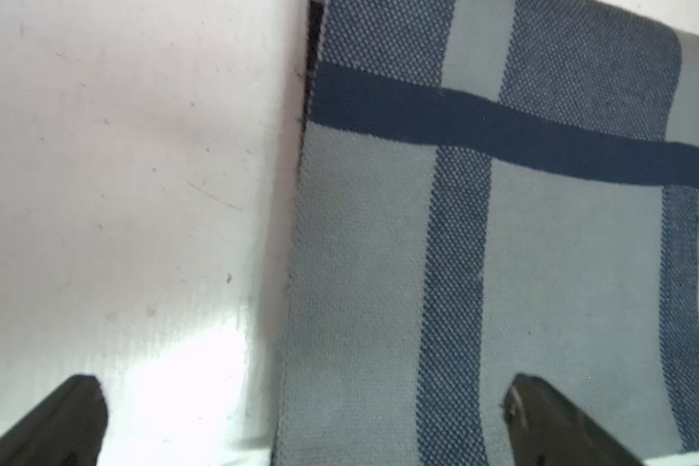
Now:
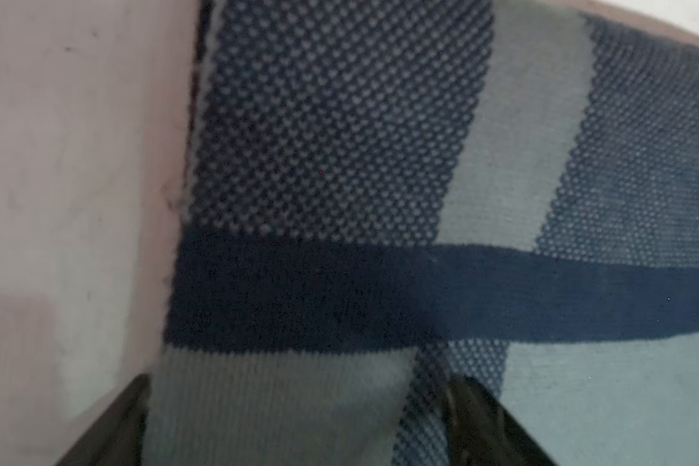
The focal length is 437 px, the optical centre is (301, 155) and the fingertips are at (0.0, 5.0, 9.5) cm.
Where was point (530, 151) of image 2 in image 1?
[486, 39]
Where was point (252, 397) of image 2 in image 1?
[351, 156]
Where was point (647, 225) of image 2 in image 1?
[570, 98]
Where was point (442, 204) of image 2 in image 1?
[442, 65]
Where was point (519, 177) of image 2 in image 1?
[482, 54]
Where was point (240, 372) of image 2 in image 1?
[345, 141]
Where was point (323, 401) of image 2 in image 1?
[388, 167]
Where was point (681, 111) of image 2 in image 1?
[575, 25]
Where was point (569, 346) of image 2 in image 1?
[532, 170]
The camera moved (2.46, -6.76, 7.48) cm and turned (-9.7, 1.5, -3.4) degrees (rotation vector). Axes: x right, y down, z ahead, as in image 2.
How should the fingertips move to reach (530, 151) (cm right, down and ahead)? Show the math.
Match in image 1: (486, 39)
Lens distortion: small, but non-square pixels can throw off triangulation
Estimated depth ≈ 9.6 cm
Right of the camera = (x − centre x) × depth / focal length = (530 − 301) × 9.6 / 437 = 5.0 cm
Down from the camera = (y − centre y) × depth / focal length = (151 − 155) × 9.6 / 437 = -0.1 cm
From the fingertips = (right, down, depth) − fingertips = (5.0, -0.1, 9.6) − (0.0, 5.0, 9.5) = (5.0, -5.1, 0.1) cm
Between the fingers? no
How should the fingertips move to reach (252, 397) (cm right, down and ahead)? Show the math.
Match in image 1: (351, 156)
Lens distortion: small
Without the rotation = (351, 156) rotated by (9.7, -1.5, 3.4) degrees = (342, 84)
Shift in y = 84 − 397 = -313 px
Pixels from centre = 84 − 155 = -71 px
Depth = (focal length × move down − pixels from centre × move ahead) / shift = (437 × (-6.76) − (-71) × 7.48) / (-313) = (-2954.12 − (-531.08)) / (-313) = -2423.04 / (-313) = 7.7 cm
Right of the camera ≈ -0.9 cm
Down from the camera ≈ 4.0 cm
From the fingertips = (right, down, depth) − fingertips = (-0.9, 4.0, 7.7) − (0.0, 5.0, 9.5) = (-0.9, -1.0, -1.8) cm
Between the fingers? maybe
